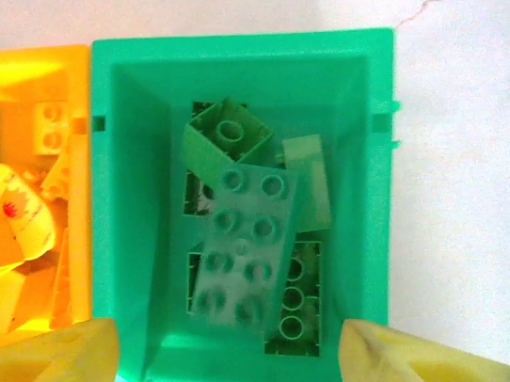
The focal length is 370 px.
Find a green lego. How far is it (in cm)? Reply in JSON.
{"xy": [225, 135], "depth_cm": 18.5}
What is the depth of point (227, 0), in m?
0.218
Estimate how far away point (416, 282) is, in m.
0.209
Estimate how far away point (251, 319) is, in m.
0.162
